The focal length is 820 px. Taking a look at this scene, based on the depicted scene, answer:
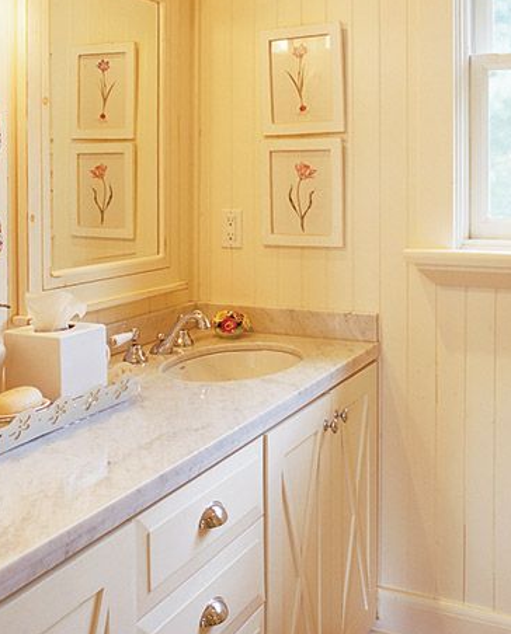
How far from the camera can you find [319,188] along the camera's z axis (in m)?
2.34

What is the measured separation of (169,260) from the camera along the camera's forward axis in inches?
95.4

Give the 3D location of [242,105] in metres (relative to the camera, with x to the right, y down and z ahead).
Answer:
(-0.04, -0.63, 2.43)

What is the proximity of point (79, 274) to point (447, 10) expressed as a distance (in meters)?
1.18

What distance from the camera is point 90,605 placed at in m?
1.17

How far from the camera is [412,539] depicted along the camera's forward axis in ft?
7.80

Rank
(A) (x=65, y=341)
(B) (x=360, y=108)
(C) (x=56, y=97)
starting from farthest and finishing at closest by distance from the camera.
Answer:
(B) (x=360, y=108)
(C) (x=56, y=97)
(A) (x=65, y=341)

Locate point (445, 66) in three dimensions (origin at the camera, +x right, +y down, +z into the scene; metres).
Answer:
(0.51, -0.67, 2.15)

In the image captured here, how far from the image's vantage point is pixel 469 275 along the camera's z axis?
2168 mm

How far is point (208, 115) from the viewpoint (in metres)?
2.49

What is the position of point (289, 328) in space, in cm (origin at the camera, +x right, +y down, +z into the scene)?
(10, 3, 243)

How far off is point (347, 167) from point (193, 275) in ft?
1.96

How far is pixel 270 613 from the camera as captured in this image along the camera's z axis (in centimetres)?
172

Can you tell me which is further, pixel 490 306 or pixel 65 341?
pixel 490 306

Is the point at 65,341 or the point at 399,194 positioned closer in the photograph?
the point at 65,341

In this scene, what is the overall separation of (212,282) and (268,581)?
1072mm

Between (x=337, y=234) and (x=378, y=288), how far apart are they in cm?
19

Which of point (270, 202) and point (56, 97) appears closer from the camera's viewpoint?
point (56, 97)

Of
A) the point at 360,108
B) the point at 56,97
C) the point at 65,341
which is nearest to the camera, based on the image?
the point at 65,341

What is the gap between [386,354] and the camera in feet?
7.65

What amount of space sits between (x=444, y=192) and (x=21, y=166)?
109cm

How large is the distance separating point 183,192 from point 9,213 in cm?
76

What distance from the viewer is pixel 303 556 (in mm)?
1870
